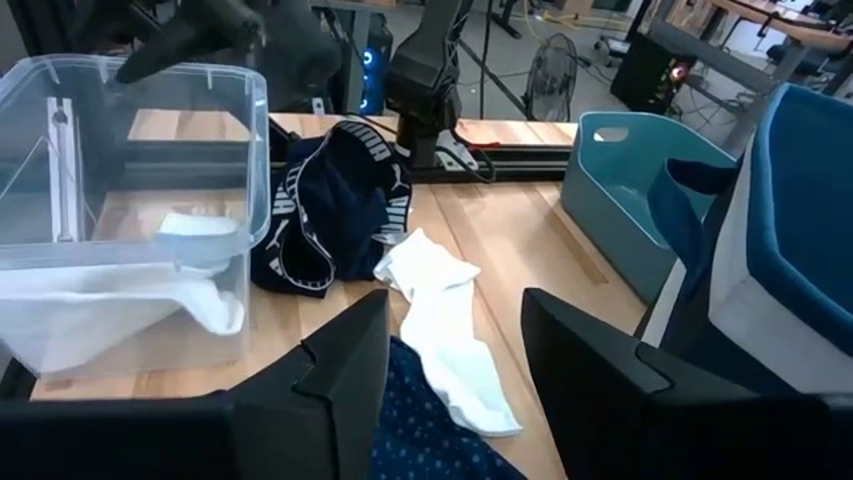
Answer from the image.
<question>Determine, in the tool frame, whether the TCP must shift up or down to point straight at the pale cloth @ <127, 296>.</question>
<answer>down</answer>
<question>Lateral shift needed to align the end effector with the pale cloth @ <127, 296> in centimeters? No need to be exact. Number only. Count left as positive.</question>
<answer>20</answer>
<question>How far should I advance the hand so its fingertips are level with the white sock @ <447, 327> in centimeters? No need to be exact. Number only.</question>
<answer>26</answer>
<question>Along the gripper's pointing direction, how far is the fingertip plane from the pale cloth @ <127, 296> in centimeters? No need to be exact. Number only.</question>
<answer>15</answer>
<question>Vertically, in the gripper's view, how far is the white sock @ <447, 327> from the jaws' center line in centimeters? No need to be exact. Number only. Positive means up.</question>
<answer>-17</answer>
